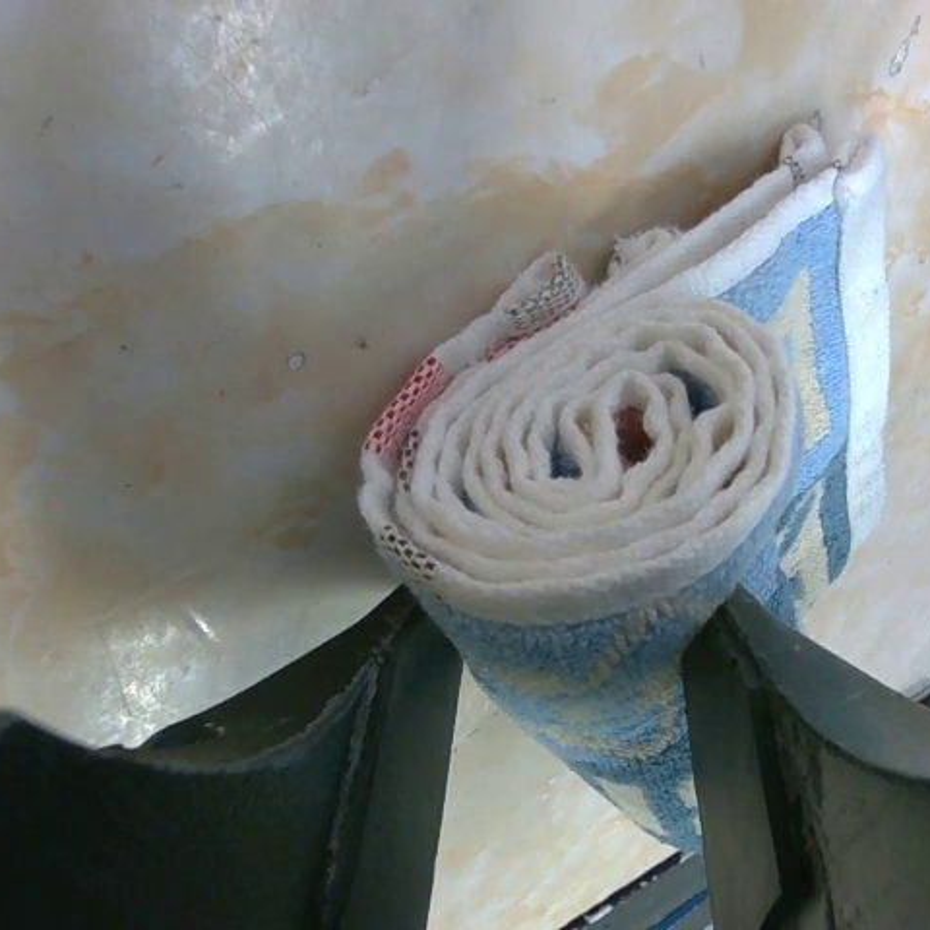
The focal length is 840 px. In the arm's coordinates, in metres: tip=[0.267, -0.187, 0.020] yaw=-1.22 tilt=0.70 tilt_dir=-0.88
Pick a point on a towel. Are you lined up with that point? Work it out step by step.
Towel: pixel (622, 450)
Where the gripper would land, going straight down: (515, 528)
Offset right in the picture ≈ -0.005 m, after correcting for the viewing angle (in raw pixels, the point is right of the landing spot)
Offset up in the picture ≈ 0.039 m
Picture right, in the arm's axes = (cos(yaw), sin(yaw)) = (cos(-1.22), sin(-1.22)) = (0.344, -0.939)
Picture up, in the arm's axes = (-sin(yaw), cos(yaw)) = (0.939, 0.344)
Move = offset right · picture right + offset up · picture up = -0.005 · (0.344, -0.939) + 0.039 · (0.939, 0.344) = (0.035, 0.018) m
Goal = tip + move = (0.267, -0.187) + (0.035, 0.018) = (0.302, -0.169) m
Length of the move = √(0.035² + 0.018²) = 0.039 m
Lined up (within 0.02 m)? 0.039 ≥ 0.02, so no
